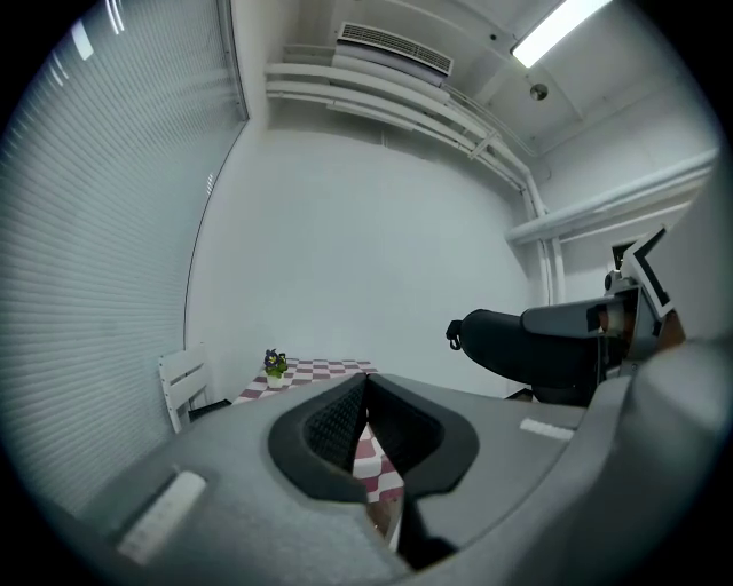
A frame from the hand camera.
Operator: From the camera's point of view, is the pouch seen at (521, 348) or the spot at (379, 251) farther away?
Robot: The spot at (379, 251)
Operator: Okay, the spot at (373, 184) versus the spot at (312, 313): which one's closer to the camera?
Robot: The spot at (312, 313)
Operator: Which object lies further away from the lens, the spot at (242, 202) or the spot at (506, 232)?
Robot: The spot at (506, 232)
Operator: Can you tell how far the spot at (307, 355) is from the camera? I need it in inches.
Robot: About 39.1 in
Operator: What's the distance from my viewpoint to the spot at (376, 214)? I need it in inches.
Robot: About 47.5 in
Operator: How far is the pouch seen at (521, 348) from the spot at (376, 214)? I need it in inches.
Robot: About 49.1 in
